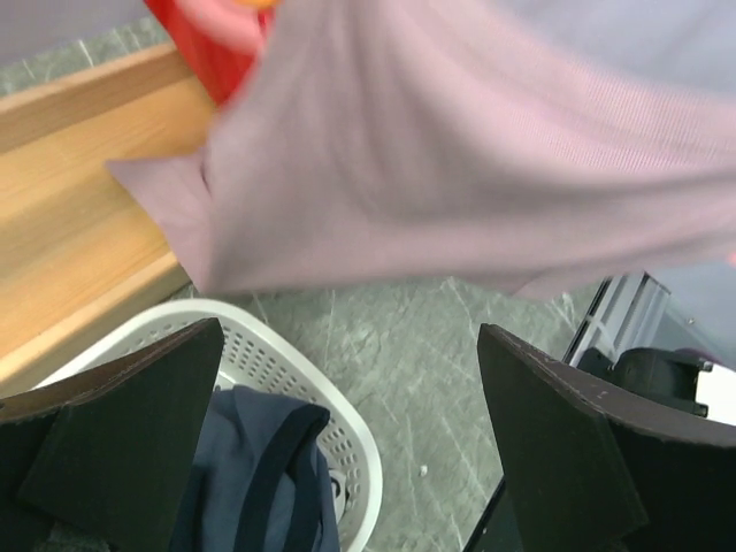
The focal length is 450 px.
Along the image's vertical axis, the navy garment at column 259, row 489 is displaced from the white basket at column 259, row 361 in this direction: down.
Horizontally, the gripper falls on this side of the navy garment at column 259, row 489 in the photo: right
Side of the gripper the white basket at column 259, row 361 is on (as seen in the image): left
